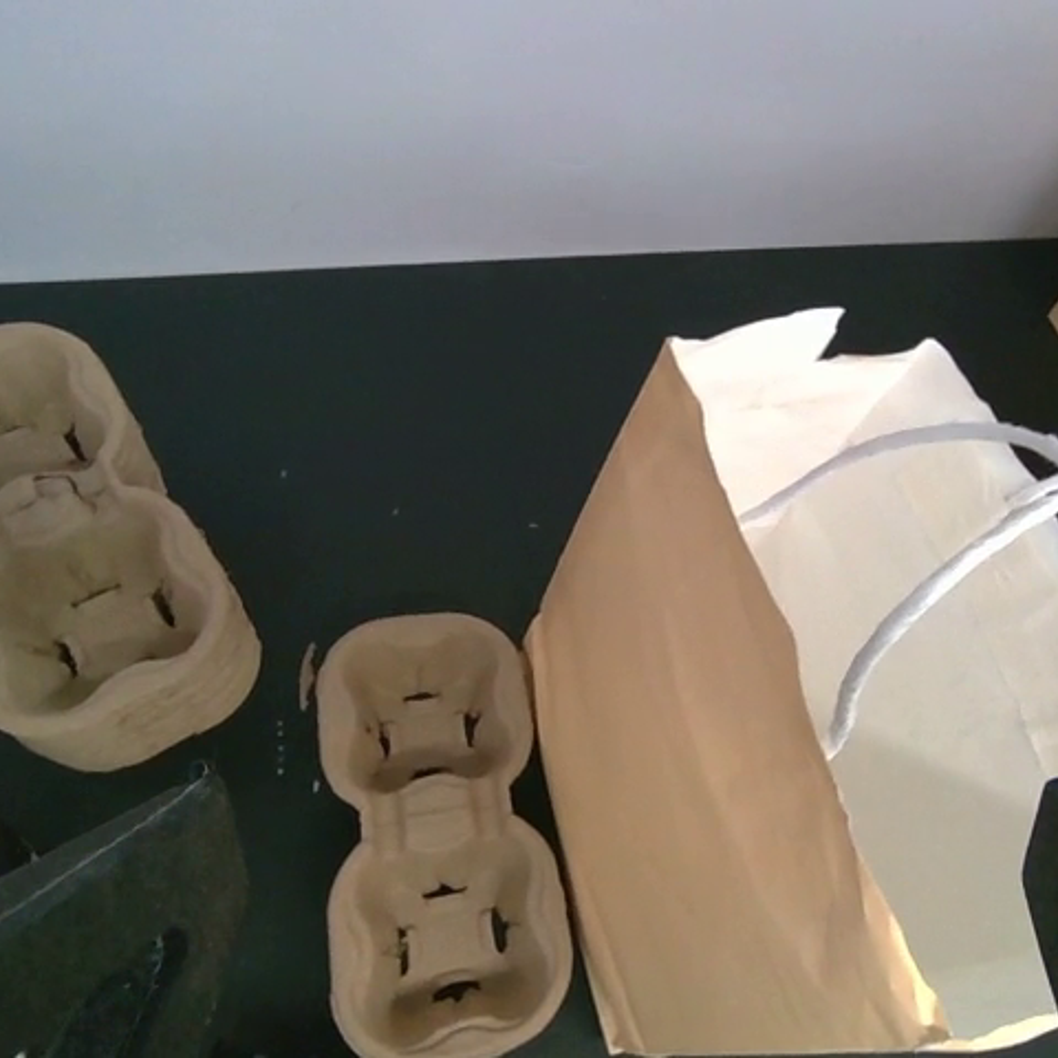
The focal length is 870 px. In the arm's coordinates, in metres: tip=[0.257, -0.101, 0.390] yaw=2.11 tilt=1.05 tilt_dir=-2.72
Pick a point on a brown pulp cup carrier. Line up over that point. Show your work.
Brown pulp cup carrier: pixel (109, 644)
Where the gripper would land: (467, 1047)
Offset right in the picture ≈ -0.190 m
Offset up in the picture ≈ 0.154 m
Picture right, in the arm's axes = (cos(yaw), sin(yaw)) = (cos(2.11), sin(2.11)) = (-0.513, 0.858)
Picture up, in the arm's axes = (-sin(yaw), cos(yaw)) = (-0.858, -0.513)
Move = offset right * picture right + offset up * picture up = -0.190 * (-0.513, 0.858) + 0.154 * (-0.858, -0.513) = (-0.035, -0.242) m
New position = tip + move = (0.257, -0.101) + (-0.035, -0.242) = (0.222, -0.343) m
Distance to move = sqrt((-0.035)^2 + (-0.242)^2) = 0.245 m
Lined up before moving (within 0.02 m)? 0.245 >= 0.02, so no
